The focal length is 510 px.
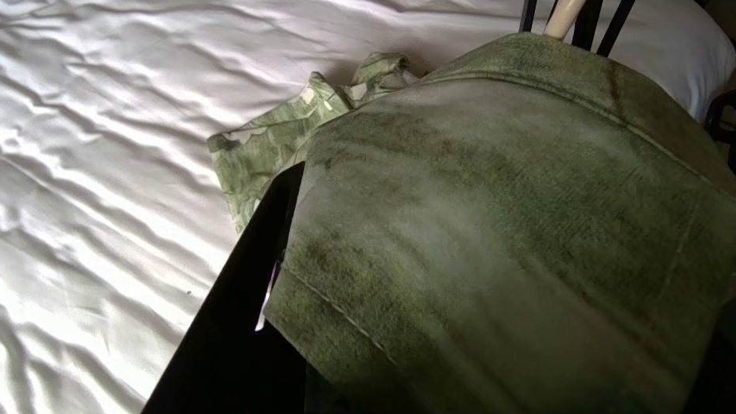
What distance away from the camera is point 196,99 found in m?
0.532

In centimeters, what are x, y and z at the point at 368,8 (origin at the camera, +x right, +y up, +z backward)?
(0.1, 22.3, -57.1)

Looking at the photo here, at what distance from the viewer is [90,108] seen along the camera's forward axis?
531mm

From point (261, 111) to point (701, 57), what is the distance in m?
0.492

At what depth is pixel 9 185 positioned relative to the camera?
0.500 m

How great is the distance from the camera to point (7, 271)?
0.471 meters

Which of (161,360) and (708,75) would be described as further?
(708,75)

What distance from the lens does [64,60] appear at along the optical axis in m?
0.550

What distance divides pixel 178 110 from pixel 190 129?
0.086 ft

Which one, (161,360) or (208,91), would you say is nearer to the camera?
(161,360)

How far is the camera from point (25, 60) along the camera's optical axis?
55.0 cm

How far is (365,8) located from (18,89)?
38.1 cm

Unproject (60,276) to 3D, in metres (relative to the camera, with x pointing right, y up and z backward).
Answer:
(-0.283, -0.064, -0.471)

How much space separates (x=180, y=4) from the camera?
57.1 centimetres

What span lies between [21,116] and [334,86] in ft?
1.075

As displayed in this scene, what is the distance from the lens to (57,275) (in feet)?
1.544

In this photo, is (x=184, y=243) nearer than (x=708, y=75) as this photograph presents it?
Yes

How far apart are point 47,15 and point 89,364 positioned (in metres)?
0.391

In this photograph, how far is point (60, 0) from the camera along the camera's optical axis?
578mm

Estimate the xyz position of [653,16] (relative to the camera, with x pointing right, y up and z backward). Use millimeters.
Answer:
(320, 214, -564)

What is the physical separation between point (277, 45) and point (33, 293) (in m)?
0.338
